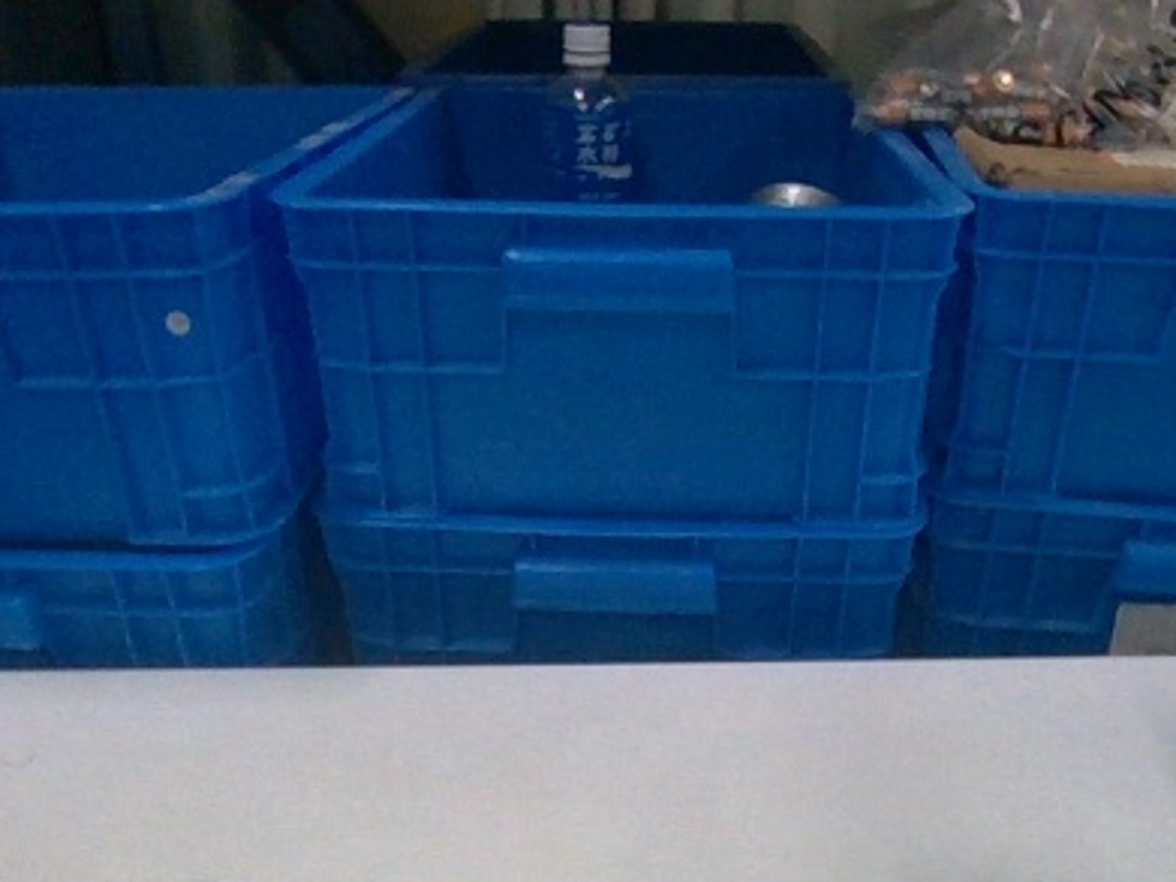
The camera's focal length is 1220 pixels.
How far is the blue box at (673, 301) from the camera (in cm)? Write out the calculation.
Actual span: about 29.0 cm
Opposite edges: (311, 301), (936, 301)
Span in the image = 936 - 311 = 625 px
Distance from the camera = focal length * actual span / span in the image = 1220 * 29.0 / 625 = 56.6 cm
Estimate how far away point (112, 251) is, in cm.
50.4
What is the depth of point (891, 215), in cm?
53.8
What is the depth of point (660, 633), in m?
0.646
